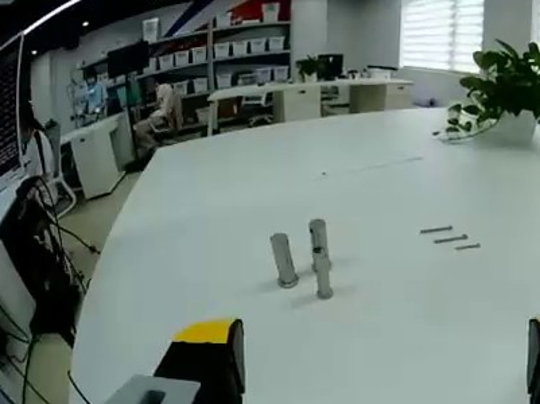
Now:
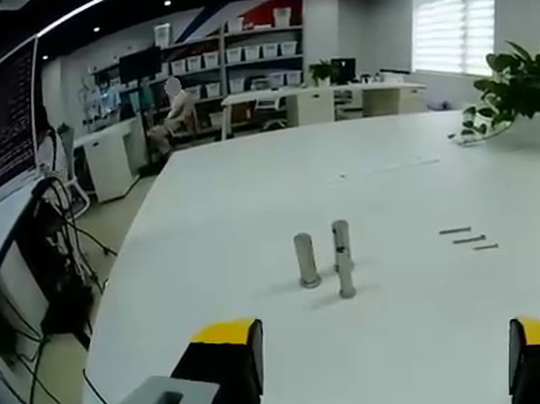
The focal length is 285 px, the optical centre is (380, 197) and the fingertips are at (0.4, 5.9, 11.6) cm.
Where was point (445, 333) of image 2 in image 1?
[426, 335]
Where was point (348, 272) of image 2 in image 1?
[326, 273]
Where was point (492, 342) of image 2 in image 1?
[475, 344]
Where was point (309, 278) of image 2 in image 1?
[286, 277]
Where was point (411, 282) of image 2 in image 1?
[391, 282]
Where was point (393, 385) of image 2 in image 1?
[374, 388]
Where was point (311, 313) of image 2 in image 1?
[291, 311]
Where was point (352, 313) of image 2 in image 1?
[331, 312]
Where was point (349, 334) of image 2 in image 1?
[328, 335]
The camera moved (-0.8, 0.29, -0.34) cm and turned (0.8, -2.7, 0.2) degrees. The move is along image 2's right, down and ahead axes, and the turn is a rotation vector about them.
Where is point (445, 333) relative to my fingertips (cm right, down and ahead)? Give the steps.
In image 1: (426, 335)
Lens distortion: too large to triangulate
Estimated depth ≈ 25.5 cm
Right of the camera ≈ 6.4 cm
Down from the camera ≈ 13.5 cm
From the fingertips = (right, down, depth) − fingertips = (6.4, 13.5, 25.5) − (0.4, 5.9, 11.6) = (6.0, 7.6, 13.9) cm
Would closing now pinch that exact spot? no
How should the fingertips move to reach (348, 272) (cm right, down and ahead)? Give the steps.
In image 1: (326, 273)
Lens distortion: small
With the camera's turn undone = (326, 273) rotated by (-0.8, 2.7, -0.2) degrees = (340, 277)
Parallax in x = 340 − 348 = -8 px, too small to triangulate
Estimated depth ≈ 30.7 cm
Right of the camera ≈ -3.5 cm
Down from the camera ≈ 8.3 cm
From the fingertips = (right, down, depth) − fingertips = (-3.5, 8.3, 30.7) − (0.4, 5.9, 11.6) = (-3.9, 2.4, 19.1) cm
Would closing now pinch that exact spot? no
